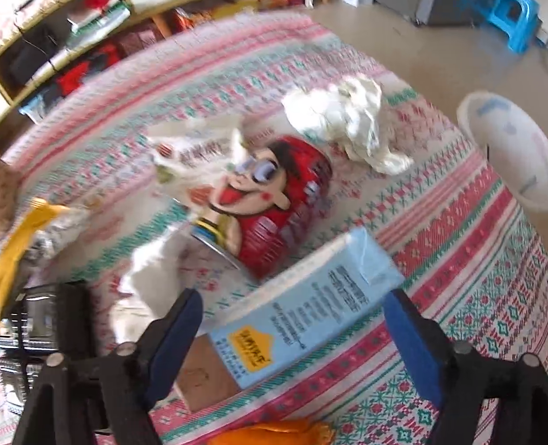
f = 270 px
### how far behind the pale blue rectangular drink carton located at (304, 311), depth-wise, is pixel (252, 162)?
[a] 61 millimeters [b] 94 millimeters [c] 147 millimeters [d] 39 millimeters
[d] 39 millimeters

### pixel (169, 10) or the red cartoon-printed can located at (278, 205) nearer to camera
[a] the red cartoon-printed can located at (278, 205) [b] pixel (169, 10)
[a] the red cartoon-printed can located at (278, 205)

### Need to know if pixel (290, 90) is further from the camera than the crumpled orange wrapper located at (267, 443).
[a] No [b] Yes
[b] Yes

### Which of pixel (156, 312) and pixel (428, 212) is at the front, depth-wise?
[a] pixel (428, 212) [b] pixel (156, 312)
[b] pixel (156, 312)

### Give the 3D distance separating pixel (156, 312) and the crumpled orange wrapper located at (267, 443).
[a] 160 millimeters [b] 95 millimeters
[b] 95 millimeters

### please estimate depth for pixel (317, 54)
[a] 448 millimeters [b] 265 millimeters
[b] 265 millimeters

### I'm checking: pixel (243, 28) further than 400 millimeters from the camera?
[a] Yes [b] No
[b] No

